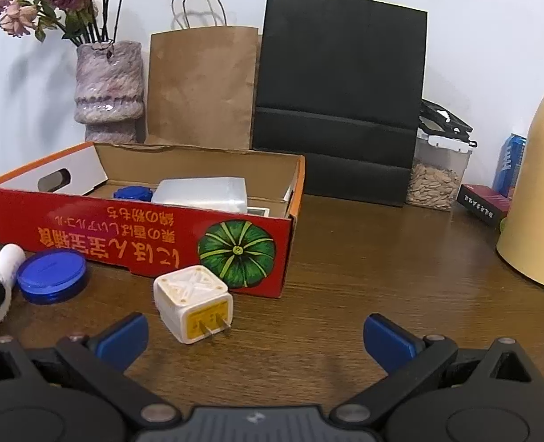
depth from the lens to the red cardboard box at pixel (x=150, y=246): 253 millimeters
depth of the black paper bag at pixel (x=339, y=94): 466 millimeters
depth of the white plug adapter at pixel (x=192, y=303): 195 millimeters
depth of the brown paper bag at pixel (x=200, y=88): 522 millimeters
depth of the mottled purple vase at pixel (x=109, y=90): 483 millimeters
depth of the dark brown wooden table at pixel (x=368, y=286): 291 millimeters
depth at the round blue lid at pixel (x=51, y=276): 225 millimeters
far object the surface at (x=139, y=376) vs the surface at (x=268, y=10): the surface at (x=268, y=10)
